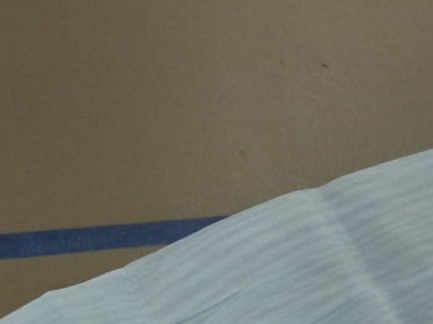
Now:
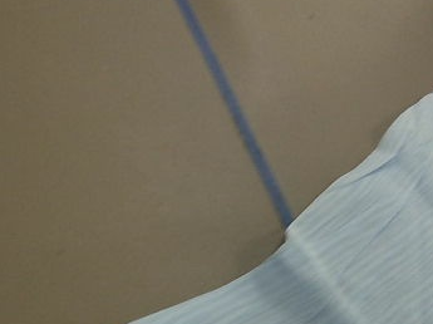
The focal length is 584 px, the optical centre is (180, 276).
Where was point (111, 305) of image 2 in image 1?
[380, 134]
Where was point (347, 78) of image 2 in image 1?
out of view
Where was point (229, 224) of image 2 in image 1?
out of view
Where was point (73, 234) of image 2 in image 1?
[331, 56]
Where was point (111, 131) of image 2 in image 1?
out of view
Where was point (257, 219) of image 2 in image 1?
out of view
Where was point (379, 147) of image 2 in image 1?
out of view
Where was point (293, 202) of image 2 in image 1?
out of view
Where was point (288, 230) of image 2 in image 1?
out of view
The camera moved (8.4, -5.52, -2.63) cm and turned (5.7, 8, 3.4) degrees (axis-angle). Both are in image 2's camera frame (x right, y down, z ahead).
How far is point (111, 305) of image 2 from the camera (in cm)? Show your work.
Same point in image 1: (380, 134)
Lens distortion: small
Without the rotation = (380, 134) rotated by (-5.7, -8, -3.4) degrees = (283, 190)
Shift in x = 283 − 111 = 172 px
Pixels from centre = 283 − 180 = 103 px
Depth = (focal length × move right − pixels from centre × move ahead) ÷ shift = (584 × 8.4 − 103 × (-2.63)) ÷ 172 = (4905.6 − (-270.89)) ÷ 172 = 5176.49 ÷ 172 = 30.1 cm
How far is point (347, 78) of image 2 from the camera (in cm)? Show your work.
Same point in image 1: out of view, so can't triangulate
Estimated depth ≈ 47.2 cm
